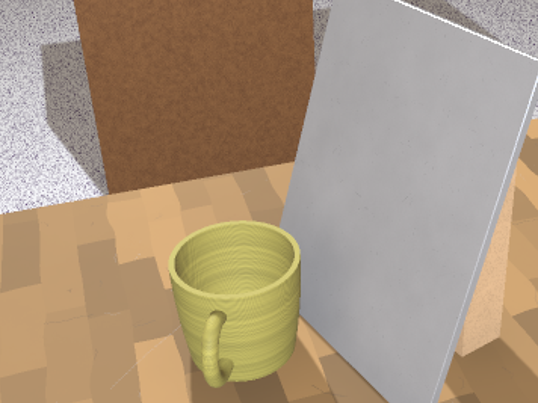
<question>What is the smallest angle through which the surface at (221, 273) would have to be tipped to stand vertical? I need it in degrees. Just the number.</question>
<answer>5</answer>
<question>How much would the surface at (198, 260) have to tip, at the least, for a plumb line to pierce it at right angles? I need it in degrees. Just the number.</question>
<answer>87</answer>
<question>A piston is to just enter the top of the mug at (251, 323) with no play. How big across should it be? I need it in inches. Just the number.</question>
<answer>2.9</answer>
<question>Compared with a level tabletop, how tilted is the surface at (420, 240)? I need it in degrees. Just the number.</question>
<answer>72</answer>
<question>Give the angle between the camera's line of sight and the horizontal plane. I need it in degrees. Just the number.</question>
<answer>32</answer>
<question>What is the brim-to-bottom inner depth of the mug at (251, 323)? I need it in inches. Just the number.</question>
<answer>2.7</answer>
